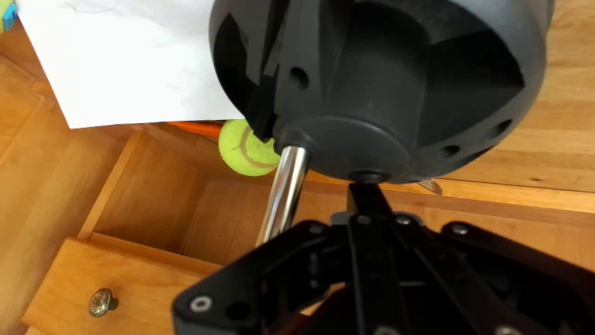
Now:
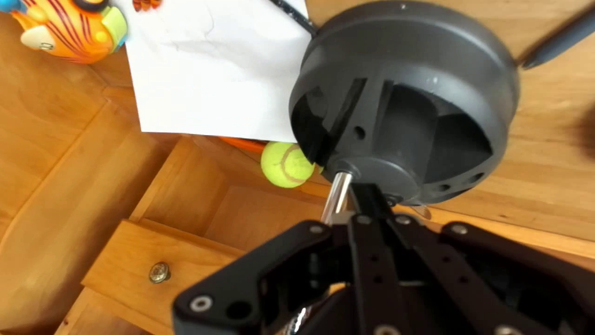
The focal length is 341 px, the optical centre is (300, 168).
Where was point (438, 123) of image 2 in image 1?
[431, 53]
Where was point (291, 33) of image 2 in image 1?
out of view
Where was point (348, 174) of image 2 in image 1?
[300, 147]
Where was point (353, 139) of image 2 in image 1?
[293, 91]
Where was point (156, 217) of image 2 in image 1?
[114, 229]
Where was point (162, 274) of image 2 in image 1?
[104, 305]
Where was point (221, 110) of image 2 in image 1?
[156, 87]
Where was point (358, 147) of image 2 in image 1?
[303, 102]
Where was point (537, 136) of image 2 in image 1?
[584, 57]
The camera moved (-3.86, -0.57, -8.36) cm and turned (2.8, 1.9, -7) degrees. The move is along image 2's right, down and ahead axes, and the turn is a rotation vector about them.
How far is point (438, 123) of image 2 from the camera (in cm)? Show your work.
Match in image 1: (431, 53)
Lens distortion: small
Without the rotation = (431, 53) rotated by (-2.8, -1.9, 7) degrees = (428, 88)
Parallax in y = 88 - 123 = -35 px
Pixels from centre = 88 - 168 = -80 px
Depth = (focal length * move down - pixels from centre * move ahead) / parallax = (341 * (-0.57) - (-80) * (-8.36)) / (-35) = (-194.37 - 668.8) / (-35) = -863.17 / (-35) = 24.7 cm
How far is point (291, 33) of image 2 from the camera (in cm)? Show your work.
Match in image 1: out of view, so can't triangulate
Estimated depth ≈ 27.2 cm
